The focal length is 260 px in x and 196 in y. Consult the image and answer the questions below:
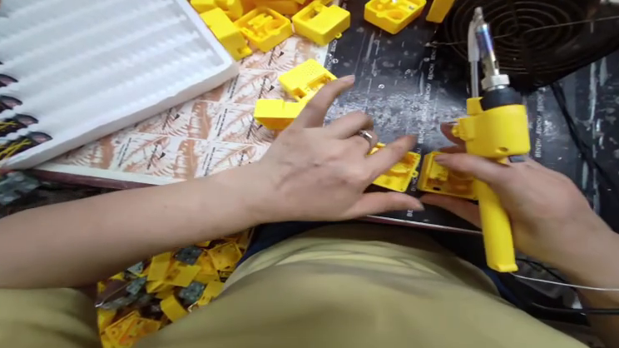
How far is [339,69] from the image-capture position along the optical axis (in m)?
0.25

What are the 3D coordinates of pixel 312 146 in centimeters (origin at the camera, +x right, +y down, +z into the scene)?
(0.2, -2.3, 16.7)

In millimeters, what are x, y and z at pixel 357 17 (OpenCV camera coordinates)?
(52, -223, 257)

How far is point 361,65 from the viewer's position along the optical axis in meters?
0.25

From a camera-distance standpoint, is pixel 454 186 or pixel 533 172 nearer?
pixel 533 172

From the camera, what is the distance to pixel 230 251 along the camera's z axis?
48.7 centimetres

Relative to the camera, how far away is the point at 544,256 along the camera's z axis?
0.18 meters

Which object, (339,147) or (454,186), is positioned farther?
(454,186)

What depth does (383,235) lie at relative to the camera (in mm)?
344

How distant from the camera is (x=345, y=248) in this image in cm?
30.9

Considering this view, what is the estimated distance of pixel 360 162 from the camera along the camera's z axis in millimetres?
167

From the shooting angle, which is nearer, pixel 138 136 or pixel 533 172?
pixel 533 172

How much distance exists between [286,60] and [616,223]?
35.5 centimetres

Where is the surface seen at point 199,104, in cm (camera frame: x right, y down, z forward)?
(-11.3, -9.4, 26.8)

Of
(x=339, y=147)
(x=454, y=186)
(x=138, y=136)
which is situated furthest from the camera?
(x=138, y=136)

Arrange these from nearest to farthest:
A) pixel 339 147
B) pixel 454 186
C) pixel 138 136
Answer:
pixel 339 147, pixel 454 186, pixel 138 136

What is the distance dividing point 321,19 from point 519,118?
8.60 inches

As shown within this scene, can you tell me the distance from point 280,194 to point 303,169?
0.03m

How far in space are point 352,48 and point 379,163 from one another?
18.2 centimetres

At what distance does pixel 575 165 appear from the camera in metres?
0.22

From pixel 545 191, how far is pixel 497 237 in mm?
51

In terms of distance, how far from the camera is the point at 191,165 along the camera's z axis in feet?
0.86

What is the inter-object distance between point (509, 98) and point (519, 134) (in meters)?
0.03
